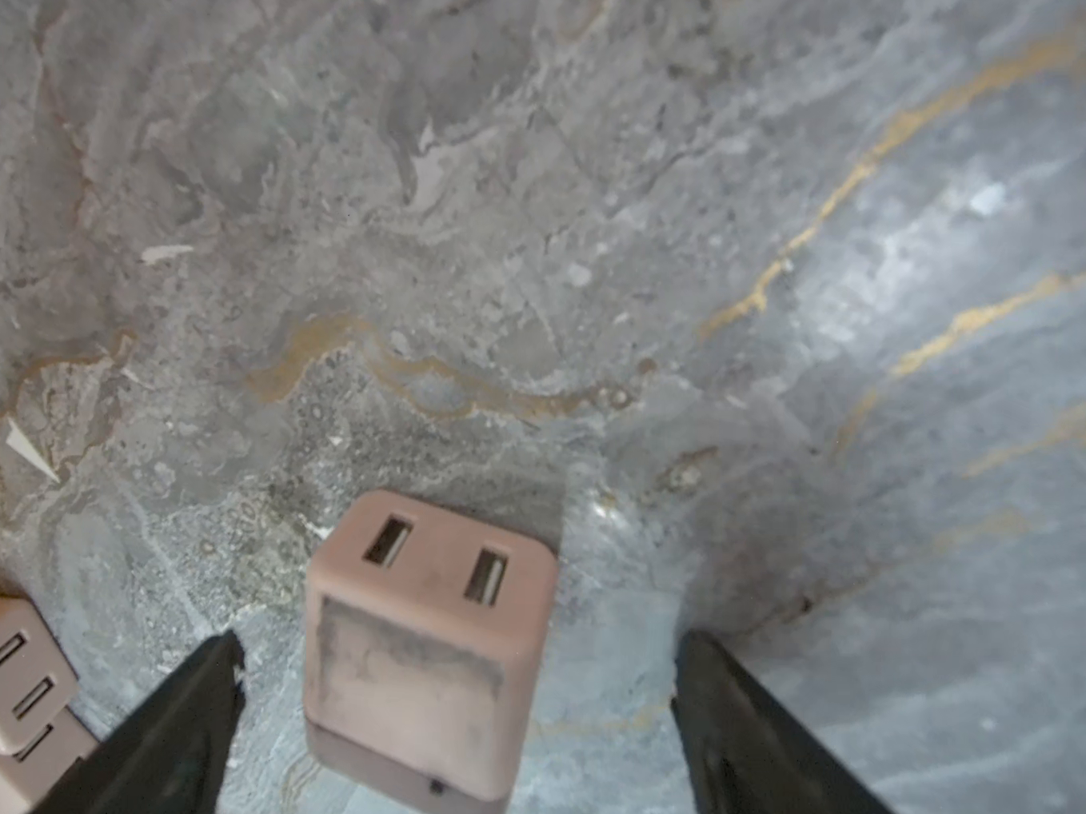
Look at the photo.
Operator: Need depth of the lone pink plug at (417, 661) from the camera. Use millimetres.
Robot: Looks like 86 mm.
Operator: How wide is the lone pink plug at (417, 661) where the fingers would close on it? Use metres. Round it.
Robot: Around 0.04 m across.
